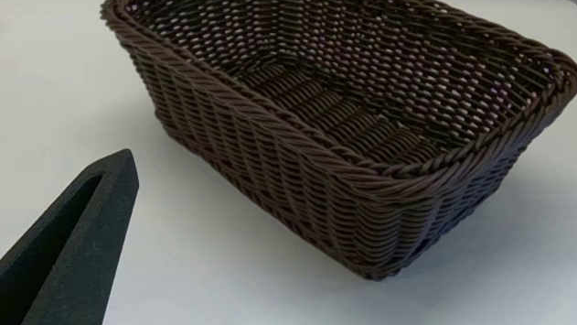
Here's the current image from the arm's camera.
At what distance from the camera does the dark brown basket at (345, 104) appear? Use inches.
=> About 18.8 inches.
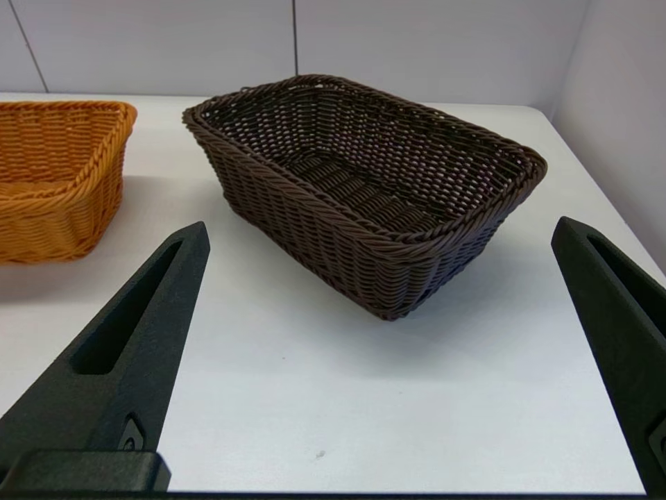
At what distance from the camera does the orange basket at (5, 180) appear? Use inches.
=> About 19.6 inches.
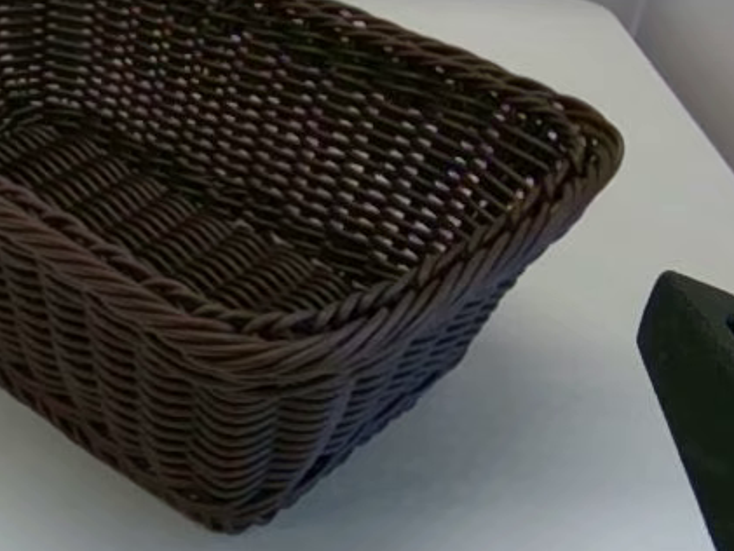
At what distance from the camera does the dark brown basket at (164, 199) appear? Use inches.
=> About 18.7 inches.
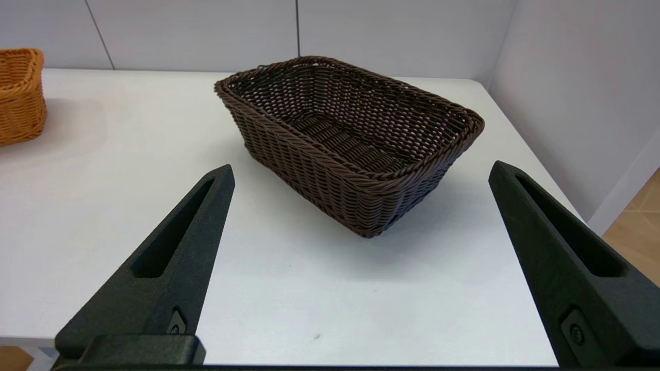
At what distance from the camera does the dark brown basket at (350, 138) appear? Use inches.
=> About 19.0 inches.
